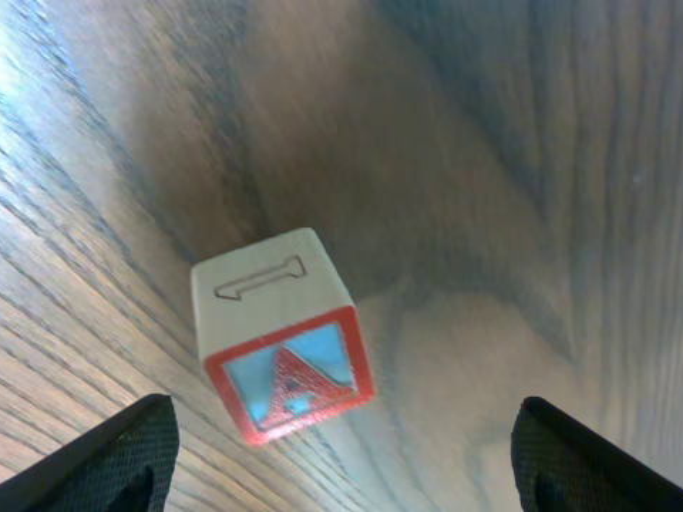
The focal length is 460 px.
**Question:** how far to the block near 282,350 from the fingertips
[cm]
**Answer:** Approximately 2.2 centimetres.

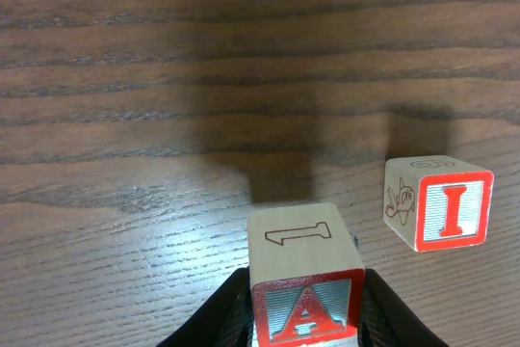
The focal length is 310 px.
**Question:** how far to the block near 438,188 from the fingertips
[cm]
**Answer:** Approximately 5.9 centimetres.

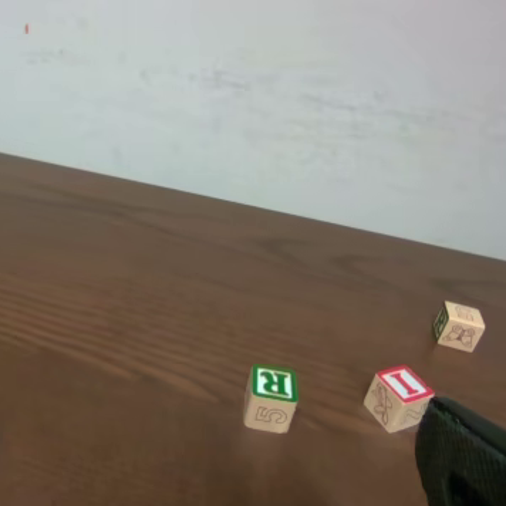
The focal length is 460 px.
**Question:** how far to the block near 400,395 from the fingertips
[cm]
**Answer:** Approximately 25.9 centimetres.

